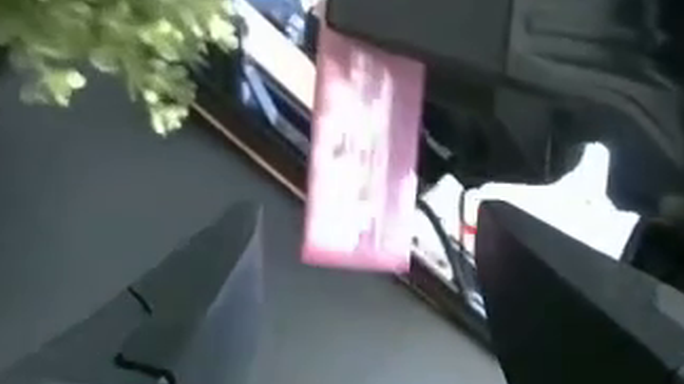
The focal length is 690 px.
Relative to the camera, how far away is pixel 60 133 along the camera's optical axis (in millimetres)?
361

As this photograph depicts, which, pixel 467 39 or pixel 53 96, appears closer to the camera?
pixel 467 39

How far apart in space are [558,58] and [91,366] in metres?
0.103

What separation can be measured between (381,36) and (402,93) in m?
0.019

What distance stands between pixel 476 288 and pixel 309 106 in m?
0.194

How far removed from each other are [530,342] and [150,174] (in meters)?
0.332

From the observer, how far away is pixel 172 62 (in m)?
0.257

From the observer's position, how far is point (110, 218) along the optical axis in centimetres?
35.5

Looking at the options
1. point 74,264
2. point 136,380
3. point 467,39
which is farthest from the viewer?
point 74,264

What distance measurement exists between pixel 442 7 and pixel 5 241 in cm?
24.8

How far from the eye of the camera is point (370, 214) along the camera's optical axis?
0.145 m

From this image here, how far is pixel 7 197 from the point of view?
31.7 centimetres

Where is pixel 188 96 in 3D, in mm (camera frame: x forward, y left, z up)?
(272, 61, 39)

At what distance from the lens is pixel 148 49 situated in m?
0.247

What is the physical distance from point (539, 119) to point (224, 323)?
0.408ft

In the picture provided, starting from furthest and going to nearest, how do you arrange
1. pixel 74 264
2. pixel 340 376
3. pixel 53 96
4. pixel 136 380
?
1. pixel 340 376
2. pixel 74 264
3. pixel 53 96
4. pixel 136 380

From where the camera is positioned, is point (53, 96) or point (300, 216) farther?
point (300, 216)

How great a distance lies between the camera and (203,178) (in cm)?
42.7

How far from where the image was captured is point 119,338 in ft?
0.213

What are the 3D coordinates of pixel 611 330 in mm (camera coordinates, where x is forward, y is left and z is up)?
(75, -28, -14)

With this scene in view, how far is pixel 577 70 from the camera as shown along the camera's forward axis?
129 mm

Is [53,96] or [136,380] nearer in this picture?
[136,380]

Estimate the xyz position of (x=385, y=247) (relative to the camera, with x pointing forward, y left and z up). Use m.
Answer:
(0.146, -0.009, -0.011)
